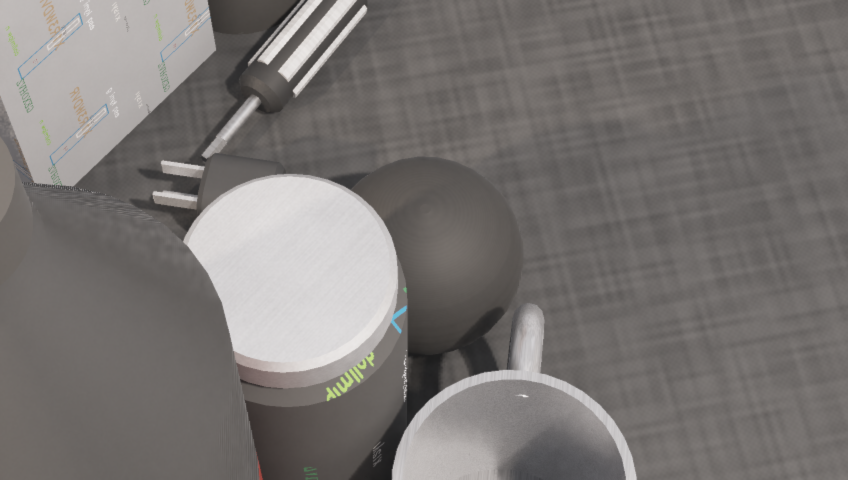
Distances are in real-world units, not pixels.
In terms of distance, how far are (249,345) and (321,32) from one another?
220mm

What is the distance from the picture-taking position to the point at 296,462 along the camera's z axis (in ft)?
1.68

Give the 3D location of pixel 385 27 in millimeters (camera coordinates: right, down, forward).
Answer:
(-15, -83, 677)

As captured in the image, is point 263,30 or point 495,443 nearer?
point 495,443

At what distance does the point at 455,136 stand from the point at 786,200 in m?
0.12

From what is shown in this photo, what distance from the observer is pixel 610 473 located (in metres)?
0.53

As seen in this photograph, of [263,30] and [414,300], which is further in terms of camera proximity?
[263,30]

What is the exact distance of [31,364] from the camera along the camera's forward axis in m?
0.31

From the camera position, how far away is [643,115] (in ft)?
2.17

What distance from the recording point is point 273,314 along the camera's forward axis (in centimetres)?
46.3

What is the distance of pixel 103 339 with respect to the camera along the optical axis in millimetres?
324

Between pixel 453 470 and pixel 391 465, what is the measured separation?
29 mm

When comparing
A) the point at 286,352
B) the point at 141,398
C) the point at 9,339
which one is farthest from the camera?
the point at 286,352

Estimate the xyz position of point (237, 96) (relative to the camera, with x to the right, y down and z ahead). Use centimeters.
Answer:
(-7.1, -5.5, 66.2)

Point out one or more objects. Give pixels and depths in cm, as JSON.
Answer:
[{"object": "ball", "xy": [447, 248], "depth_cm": 56.1}, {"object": "jar", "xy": [311, 324], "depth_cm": 46.2}]

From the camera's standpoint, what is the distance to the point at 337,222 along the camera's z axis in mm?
476

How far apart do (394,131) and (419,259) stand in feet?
0.35

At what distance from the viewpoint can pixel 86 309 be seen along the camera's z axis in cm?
32.0
